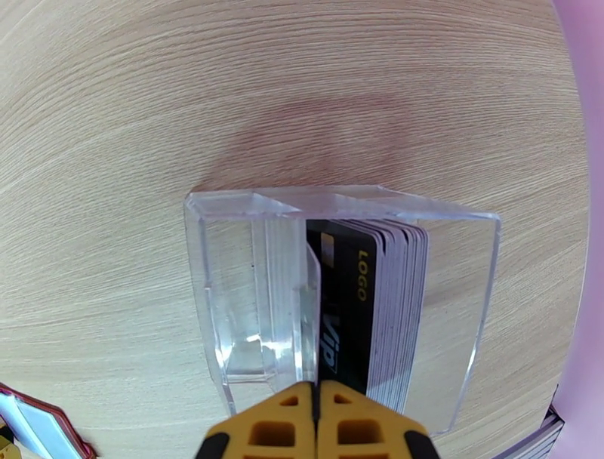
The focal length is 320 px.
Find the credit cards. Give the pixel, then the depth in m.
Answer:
(385, 301), 0.086 m

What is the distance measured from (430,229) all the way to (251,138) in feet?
0.33

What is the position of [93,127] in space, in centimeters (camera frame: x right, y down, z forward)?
(-11.1, -5.5, 12.4)

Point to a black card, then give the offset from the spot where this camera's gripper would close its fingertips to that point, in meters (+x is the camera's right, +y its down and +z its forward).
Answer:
(348, 301), offset (0.008, -0.030, 0.003)

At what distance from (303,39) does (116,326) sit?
18.2cm

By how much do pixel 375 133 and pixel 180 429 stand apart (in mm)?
221

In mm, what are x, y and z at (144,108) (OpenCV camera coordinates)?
(-81, -62, 126)

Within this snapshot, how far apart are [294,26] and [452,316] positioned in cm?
18.3

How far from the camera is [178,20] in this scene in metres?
0.12

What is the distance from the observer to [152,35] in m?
0.12

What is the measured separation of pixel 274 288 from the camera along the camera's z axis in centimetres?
14.2

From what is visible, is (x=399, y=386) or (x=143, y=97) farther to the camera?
(x=143, y=97)

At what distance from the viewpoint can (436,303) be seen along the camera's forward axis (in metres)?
0.17

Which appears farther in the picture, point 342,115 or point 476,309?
point 476,309

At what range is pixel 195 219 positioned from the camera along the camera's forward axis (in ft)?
0.46

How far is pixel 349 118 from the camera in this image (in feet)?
0.46

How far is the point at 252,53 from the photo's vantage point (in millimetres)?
127

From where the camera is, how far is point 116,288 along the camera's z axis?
146mm

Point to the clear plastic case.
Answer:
[226,301]

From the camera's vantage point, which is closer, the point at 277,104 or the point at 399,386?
the point at 399,386
